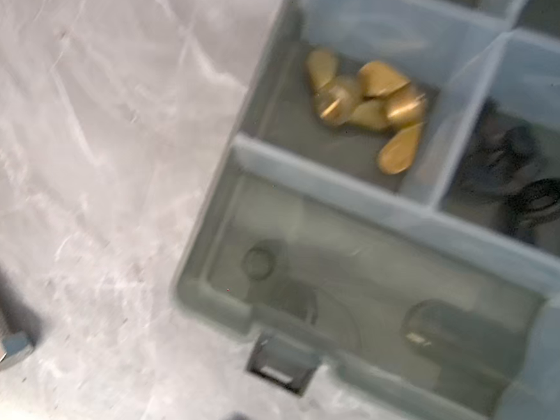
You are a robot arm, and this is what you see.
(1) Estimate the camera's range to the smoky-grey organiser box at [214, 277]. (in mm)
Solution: 214mm.
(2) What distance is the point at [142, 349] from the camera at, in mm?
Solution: 212mm.
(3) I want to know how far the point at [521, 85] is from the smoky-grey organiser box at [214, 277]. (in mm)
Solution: 146mm.
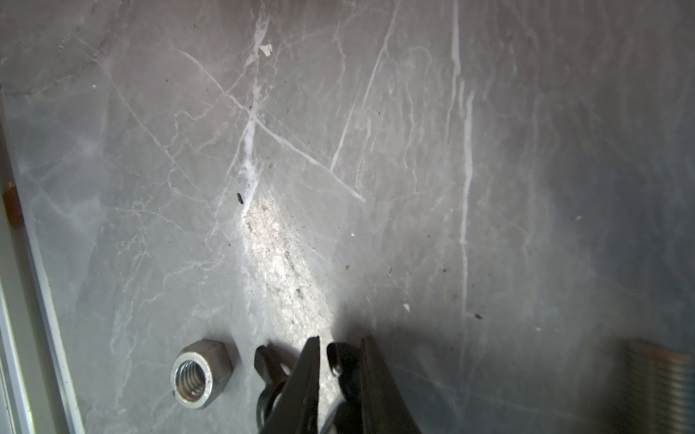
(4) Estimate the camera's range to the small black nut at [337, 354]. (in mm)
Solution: 104mm.
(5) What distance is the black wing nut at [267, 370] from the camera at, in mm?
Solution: 105mm.
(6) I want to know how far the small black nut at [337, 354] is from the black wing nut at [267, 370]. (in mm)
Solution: 31mm.
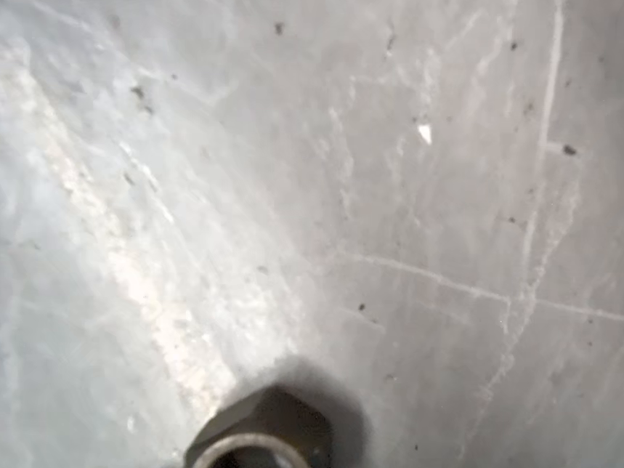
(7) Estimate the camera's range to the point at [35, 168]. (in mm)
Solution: 102mm.
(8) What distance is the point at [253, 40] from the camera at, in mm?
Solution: 92mm.
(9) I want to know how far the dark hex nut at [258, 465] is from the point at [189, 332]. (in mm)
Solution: 28mm.
